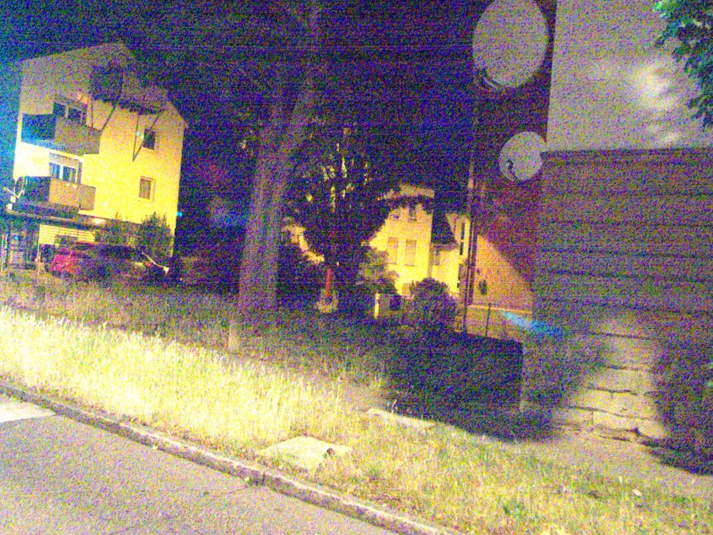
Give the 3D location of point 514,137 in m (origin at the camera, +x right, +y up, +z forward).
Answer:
(1.99, 1.58, 8.45)

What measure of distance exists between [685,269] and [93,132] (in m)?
29.2

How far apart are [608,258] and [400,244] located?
35058 mm

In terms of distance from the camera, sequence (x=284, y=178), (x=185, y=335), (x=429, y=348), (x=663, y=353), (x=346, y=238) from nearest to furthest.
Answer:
1. (x=663, y=353)
2. (x=185, y=335)
3. (x=284, y=178)
4. (x=429, y=348)
5. (x=346, y=238)

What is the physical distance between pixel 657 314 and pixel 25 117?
28859mm

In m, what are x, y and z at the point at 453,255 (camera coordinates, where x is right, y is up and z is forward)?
(6.43, 0.74, 44.45)

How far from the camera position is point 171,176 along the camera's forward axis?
37066 mm

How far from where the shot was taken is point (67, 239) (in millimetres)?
30983

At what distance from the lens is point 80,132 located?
2959 centimetres

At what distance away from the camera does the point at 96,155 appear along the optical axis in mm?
31936

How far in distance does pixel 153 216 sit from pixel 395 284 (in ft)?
54.3

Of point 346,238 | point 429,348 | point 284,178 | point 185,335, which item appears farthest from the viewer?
point 346,238

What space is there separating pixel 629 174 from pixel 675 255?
94 centimetres

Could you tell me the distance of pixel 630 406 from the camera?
6966 millimetres

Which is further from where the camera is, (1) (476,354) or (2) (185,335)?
(1) (476,354)

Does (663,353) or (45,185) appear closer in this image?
(663,353)

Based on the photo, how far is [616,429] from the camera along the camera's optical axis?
7.02m

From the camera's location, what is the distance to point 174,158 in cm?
3716

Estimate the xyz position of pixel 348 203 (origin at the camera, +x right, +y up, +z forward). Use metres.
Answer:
(-0.34, 2.21, 23.43)

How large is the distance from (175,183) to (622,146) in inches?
1306

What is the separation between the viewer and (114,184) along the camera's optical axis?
109ft

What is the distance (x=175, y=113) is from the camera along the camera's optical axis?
121 feet

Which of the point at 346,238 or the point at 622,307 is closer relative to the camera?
the point at 622,307
